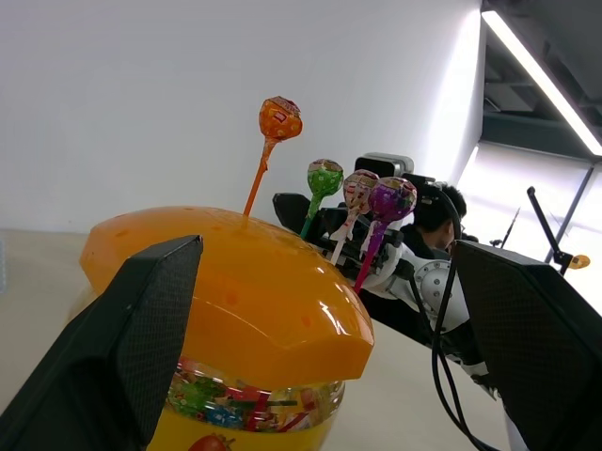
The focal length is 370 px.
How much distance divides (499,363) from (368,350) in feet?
0.285

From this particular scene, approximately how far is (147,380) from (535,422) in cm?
7.3

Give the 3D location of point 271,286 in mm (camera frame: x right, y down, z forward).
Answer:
(-11, 22, 143)

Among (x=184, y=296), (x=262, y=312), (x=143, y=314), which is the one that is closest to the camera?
(x=143, y=314)

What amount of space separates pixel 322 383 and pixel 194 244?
85mm

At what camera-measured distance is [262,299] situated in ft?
0.447

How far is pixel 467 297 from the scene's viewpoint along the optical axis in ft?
0.323

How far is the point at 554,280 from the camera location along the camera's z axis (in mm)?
70

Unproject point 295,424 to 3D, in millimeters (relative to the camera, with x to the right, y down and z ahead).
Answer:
(-2, 76, 145)

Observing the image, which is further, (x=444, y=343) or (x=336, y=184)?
(x=444, y=343)

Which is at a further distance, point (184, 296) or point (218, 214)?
point (218, 214)

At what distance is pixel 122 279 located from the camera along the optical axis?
0.070 metres

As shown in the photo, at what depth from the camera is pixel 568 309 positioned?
0.064m

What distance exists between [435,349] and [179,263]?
12.89 inches

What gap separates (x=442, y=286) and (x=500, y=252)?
0.283 metres

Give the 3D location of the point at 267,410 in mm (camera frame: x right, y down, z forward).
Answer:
(-12, 67, 137)

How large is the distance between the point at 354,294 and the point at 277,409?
0.066 m

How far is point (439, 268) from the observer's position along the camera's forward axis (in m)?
0.354

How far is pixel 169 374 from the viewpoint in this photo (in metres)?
0.082

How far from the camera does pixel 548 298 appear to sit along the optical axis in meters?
0.066

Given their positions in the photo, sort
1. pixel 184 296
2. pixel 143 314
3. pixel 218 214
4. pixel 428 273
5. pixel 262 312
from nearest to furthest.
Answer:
pixel 143 314 < pixel 184 296 < pixel 262 312 < pixel 218 214 < pixel 428 273

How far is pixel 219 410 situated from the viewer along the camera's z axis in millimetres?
131

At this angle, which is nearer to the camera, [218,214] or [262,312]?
[262,312]
